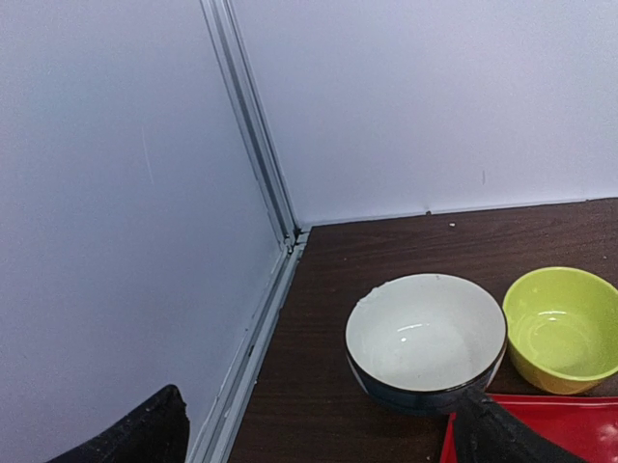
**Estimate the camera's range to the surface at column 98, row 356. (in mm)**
181 millimeters

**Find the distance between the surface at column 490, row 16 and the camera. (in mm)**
310 millimeters

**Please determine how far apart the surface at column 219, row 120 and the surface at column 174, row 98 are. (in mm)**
91 millimeters

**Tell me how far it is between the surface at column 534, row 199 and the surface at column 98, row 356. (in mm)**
566 millimeters

